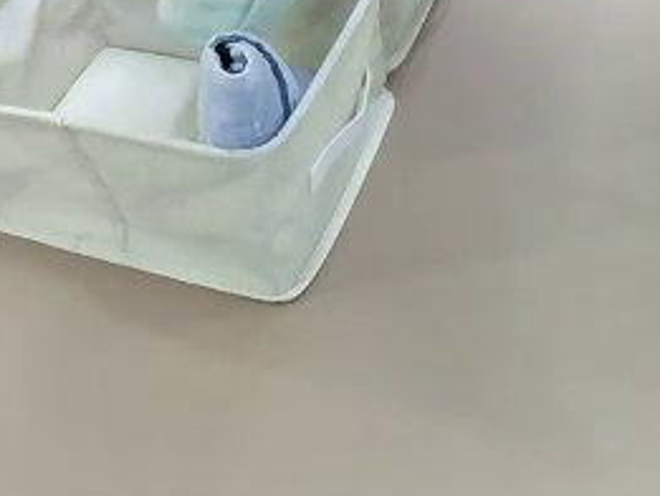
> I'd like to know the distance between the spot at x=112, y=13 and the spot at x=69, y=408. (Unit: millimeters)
358 millimetres
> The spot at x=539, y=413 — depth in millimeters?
555 millimetres
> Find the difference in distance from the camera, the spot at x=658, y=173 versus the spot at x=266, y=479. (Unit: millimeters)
130 millimetres
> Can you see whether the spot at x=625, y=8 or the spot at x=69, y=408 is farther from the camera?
the spot at x=625, y=8
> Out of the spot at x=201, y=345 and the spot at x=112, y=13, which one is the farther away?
the spot at x=112, y=13
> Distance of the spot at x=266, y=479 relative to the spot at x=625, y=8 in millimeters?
536 millimetres
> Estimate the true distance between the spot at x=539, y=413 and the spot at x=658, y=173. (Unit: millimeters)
232 millimetres
